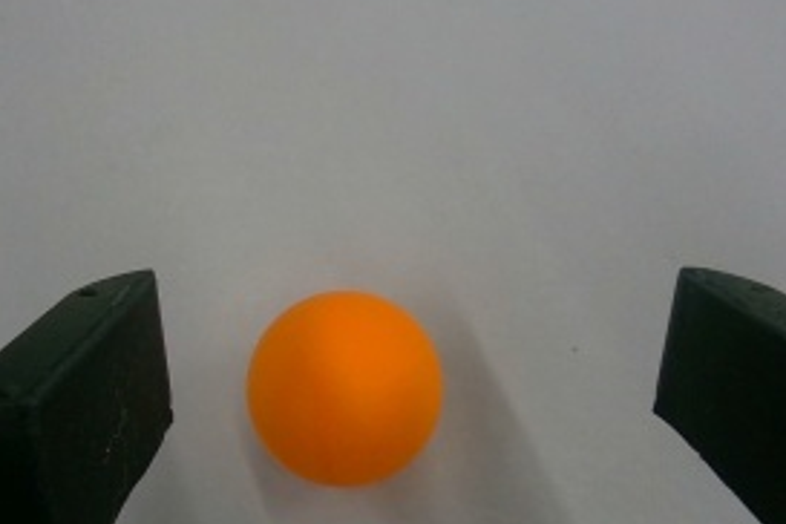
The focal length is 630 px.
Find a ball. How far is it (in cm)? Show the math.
Pixel: (344, 390)
Opposite edges: (246, 388), (441, 388)
Apparent span = 441 - 246 = 195 px
True span ≈ 3.8 cm
Depth = focal length · true span / apparent span = 630 · 3.8 / 195 = 12.3 cm
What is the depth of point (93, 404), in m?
0.079
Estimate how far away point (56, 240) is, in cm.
16.1
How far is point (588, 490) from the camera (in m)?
0.141
